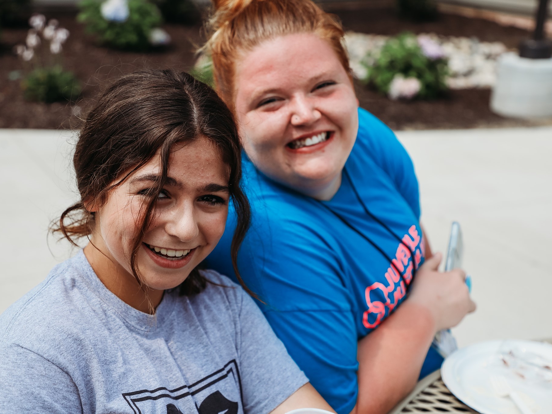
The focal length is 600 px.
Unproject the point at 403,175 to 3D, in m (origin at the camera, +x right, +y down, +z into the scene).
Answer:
(0.44, -0.11, 2.08)

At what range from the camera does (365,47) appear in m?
9.91

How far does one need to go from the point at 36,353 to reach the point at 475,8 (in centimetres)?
1473

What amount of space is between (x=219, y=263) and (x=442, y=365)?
67 centimetres

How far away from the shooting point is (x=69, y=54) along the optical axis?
795cm

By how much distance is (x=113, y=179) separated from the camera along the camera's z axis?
4.08 feet

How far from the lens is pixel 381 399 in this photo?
5.07 feet

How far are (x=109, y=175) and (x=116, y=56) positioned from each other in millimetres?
7310

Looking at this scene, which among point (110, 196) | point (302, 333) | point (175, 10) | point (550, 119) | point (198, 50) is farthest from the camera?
point (175, 10)

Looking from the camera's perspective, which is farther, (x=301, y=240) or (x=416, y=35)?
(x=416, y=35)

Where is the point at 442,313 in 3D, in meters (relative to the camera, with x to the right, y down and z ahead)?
(0.48, 0.31, 1.74)

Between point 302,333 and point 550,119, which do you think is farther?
point 550,119

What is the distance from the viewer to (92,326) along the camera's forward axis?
1.21 metres

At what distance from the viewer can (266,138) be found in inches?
63.8

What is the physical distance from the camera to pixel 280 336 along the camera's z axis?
155cm

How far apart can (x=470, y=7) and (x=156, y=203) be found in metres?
14.6

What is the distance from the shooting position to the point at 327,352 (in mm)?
1506

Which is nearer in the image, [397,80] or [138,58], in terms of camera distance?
[138,58]

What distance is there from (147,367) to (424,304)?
2.76 ft

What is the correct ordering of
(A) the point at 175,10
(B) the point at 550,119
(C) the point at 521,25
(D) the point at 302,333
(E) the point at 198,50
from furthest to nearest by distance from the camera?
1. (C) the point at 521,25
2. (A) the point at 175,10
3. (B) the point at 550,119
4. (E) the point at 198,50
5. (D) the point at 302,333

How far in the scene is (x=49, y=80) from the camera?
20.8ft

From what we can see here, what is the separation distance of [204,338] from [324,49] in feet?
2.80

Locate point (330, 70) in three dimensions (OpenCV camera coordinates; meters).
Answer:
(0.15, -0.38, 1.65)
